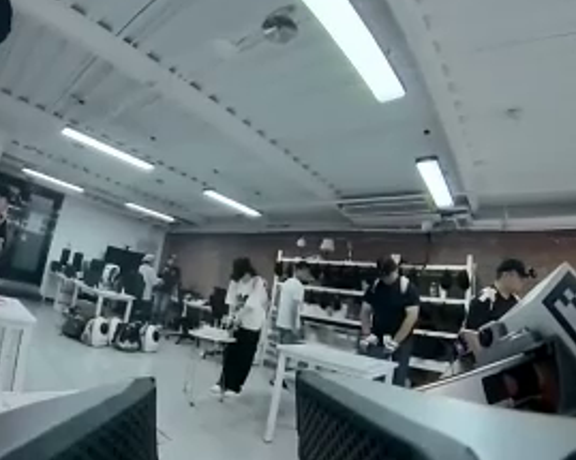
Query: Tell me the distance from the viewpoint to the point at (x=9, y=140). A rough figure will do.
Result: The depth is 353 cm.
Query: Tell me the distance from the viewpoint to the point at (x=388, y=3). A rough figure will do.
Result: The depth is 147 cm.
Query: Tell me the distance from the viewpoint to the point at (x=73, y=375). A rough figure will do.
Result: The depth is 248 cm.
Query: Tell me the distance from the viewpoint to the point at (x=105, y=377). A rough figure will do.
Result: The depth is 270 cm.
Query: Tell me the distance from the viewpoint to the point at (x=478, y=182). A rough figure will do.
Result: The depth is 361 cm.
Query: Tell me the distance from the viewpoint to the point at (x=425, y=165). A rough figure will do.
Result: The depth is 282 cm.
